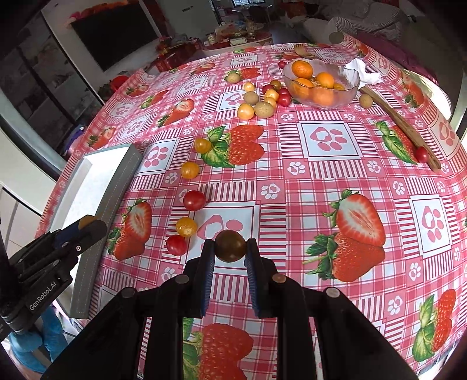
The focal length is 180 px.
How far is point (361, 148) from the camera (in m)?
0.17
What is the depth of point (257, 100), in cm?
24.9
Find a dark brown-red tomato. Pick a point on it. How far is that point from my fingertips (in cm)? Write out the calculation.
Where the fingertips would meet: at (230, 249), depth ≈ 12.9 cm
Dark brown-red tomato: at (230, 245), depth ≈ 10.9 cm
Forward = object depth - fingertip depth = 10.9 - 12.9 = -2.0 cm
Right of the fingertips ≈ 0.0 cm
Down from the fingertips ≈ -0.8 cm
Total distance = sqrt(forward^2 + right^2 + down^2) = sqrt((-2.0)^2 + 0.0^2 + (-0.8)^2) = 2.2 cm
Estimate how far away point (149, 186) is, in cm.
23.7
